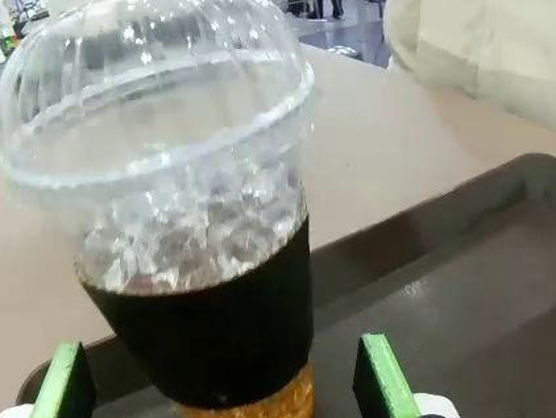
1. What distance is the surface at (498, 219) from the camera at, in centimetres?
It's about 30.6 cm away.
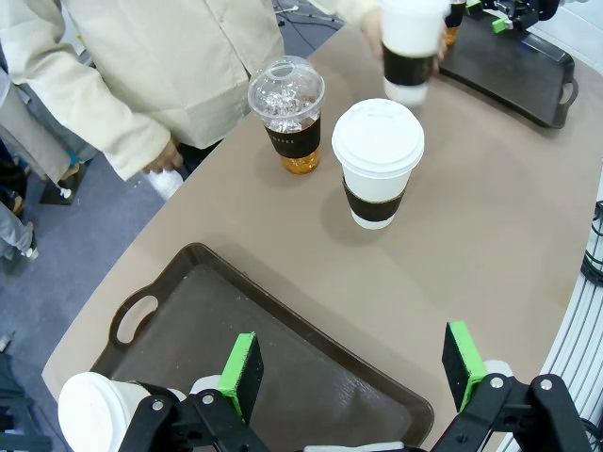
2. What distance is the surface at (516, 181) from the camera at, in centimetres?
It's about 44.7 cm away.
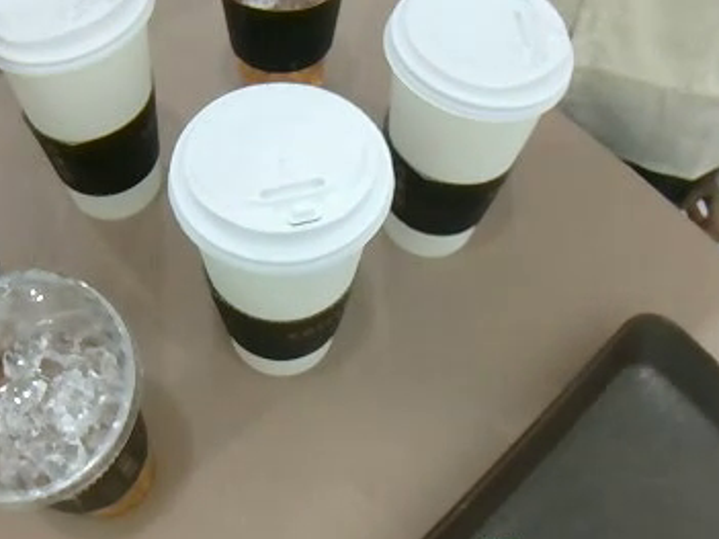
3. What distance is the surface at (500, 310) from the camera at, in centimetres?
It's about 45.0 cm away.
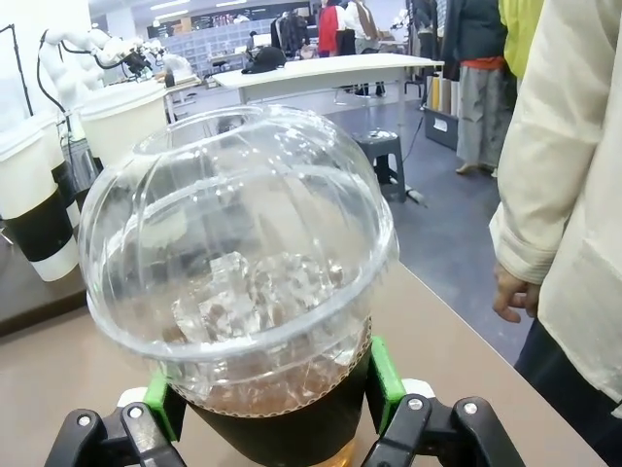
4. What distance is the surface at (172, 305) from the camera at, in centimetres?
It's about 7.7 cm away.
